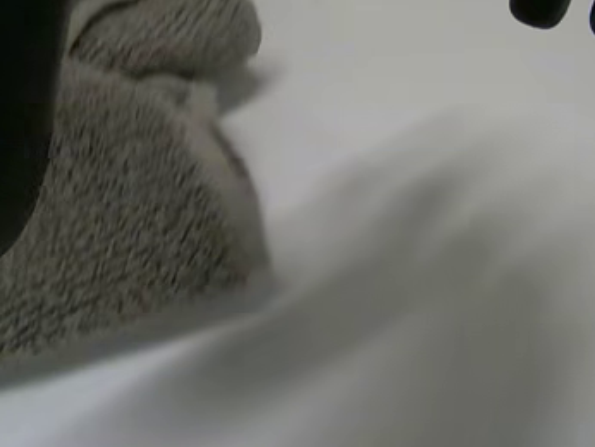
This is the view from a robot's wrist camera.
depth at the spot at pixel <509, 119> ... 33.8 centimetres
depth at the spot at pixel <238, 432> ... 23.5 centimetres
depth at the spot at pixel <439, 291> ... 27.4 centimetres
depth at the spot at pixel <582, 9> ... 41.4 centimetres
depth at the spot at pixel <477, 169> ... 31.6 centimetres
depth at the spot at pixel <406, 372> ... 25.2 centimetres
